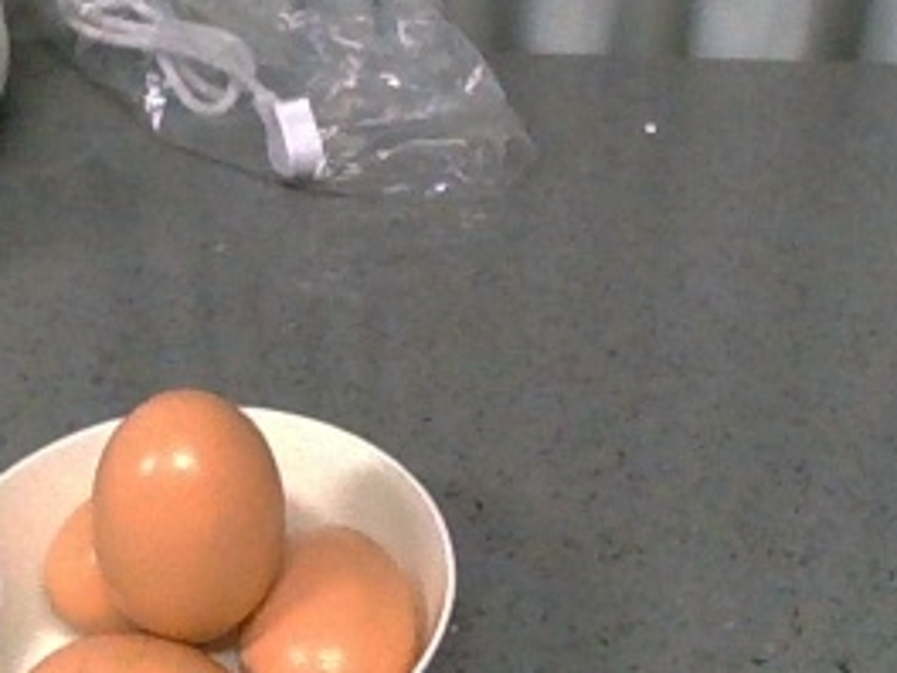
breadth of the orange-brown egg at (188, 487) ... 4.0 cm
